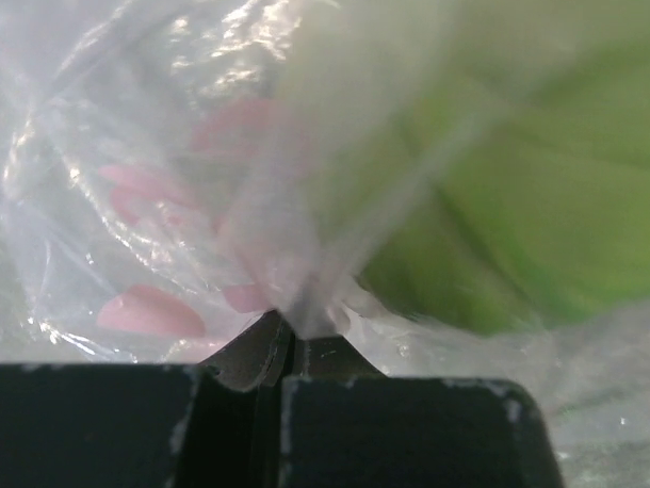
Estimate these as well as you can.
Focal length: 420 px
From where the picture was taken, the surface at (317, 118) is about 15 cm away.
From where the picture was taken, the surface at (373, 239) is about 18 cm away.
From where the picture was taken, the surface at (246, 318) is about 20 cm away.
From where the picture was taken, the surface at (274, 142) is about 16 cm away.
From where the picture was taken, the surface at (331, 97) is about 15 cm away.
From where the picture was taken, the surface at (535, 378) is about 20 cm away.
